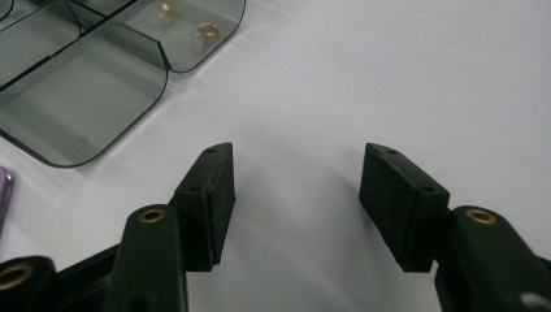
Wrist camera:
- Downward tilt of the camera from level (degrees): 60
